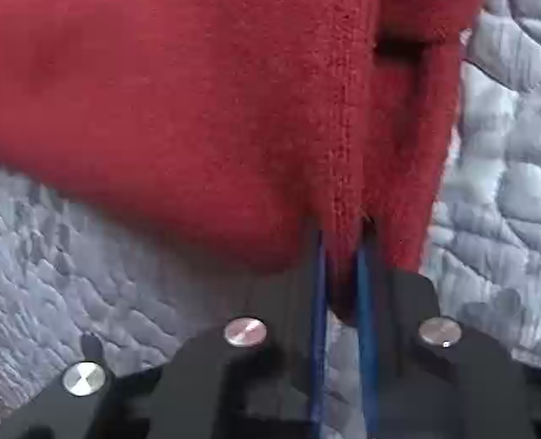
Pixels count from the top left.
Judge whether the spot at pixel 417,360 lies more than 4 cm away from the camera. -> Yes
How far off is the spot at pixel 464,237 from whoever took this picture? -> 18.5 cm
distance from camera to the spot at pixel 457,131? -> 18.0 cm
